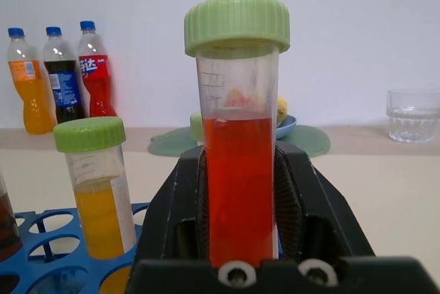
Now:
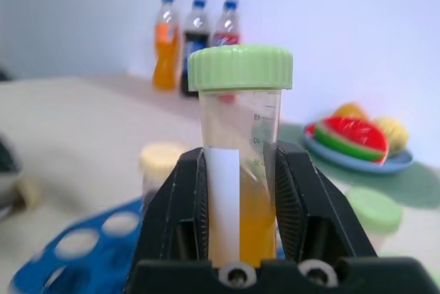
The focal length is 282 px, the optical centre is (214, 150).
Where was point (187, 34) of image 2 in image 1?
[49, 66]
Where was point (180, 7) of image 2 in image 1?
[33, 40]
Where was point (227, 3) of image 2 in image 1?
[83, 25]
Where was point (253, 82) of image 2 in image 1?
moved
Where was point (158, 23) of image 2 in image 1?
[12, 59]
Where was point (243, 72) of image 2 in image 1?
moved
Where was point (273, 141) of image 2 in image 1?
moved
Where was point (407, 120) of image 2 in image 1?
[282, 92]
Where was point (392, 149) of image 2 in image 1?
[276, 117]
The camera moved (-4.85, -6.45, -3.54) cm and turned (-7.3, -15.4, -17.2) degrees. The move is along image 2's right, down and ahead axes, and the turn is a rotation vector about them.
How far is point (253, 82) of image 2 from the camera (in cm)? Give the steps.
Same point in image 1: it moved, so can't triangulate
Depth by eye ≈ 7.8 cm
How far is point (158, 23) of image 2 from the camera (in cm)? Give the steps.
Same point in image 1: (12, 59)
Lens distortion: small
With the camera's turn undone = (12, 59) rotated by (7.3, 15.4, 17.2) degrees = (138, -10)
Shift in y = -10 − 23 = -33 px
Pixels from centre = -10 − 150 = -160 px
Depth = (focal length × move down − pixels from centre × move ahead) ÷ shift = (282 × (-6.45) − (-160) × (-3.54)) ÷ (-33) = (-1818.9 − 566.4) ÷ (-33) = -2385.3 ÷ (-33) = 72.3 cm
